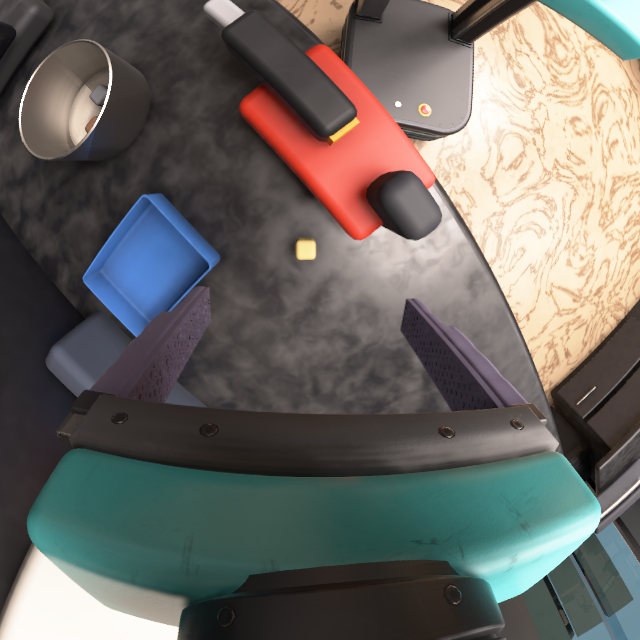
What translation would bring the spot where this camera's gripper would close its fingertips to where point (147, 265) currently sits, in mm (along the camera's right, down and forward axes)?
(-237, -70, 198)

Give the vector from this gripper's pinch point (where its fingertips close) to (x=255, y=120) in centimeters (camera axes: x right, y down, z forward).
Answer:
(-6.2, -20.9, 8.8)

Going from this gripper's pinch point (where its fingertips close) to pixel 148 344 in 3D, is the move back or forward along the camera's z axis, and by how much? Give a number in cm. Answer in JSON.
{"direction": "back", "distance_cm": 8.7}

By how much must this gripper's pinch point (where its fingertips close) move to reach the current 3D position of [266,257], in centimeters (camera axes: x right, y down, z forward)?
(-6.4, -7.6, 21.1)

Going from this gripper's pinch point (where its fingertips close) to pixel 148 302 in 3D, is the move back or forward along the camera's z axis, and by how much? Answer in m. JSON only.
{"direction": "forward", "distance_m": 0.219}

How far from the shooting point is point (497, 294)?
46.3 cm

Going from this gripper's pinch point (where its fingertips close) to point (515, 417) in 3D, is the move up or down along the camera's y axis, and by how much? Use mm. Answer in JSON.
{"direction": "down", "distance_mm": 36}

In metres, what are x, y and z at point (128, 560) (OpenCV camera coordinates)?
(-0.032, 0.040, 0.035)

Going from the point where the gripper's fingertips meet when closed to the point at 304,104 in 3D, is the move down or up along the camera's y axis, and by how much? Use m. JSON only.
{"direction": "up", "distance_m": 0.196}

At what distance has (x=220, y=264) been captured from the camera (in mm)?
418

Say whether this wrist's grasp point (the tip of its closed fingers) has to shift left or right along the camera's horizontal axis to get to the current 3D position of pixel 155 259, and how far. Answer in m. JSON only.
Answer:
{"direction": "left", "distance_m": 0.223}

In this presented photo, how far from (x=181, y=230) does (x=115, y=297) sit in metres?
0.160

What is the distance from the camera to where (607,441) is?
1.210 metres

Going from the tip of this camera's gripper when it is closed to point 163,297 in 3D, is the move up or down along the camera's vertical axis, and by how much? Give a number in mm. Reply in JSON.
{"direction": "up", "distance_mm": 25}

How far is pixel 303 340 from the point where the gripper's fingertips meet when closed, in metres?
0.267

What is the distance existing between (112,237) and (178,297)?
0.129 m

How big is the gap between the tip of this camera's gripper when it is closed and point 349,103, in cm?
20.9

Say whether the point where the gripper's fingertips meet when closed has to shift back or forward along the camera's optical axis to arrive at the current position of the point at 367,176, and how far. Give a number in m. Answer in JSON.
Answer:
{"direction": "forward", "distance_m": 0.119}

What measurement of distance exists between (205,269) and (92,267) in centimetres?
16.6

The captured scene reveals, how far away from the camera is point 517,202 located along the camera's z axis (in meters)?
1.294
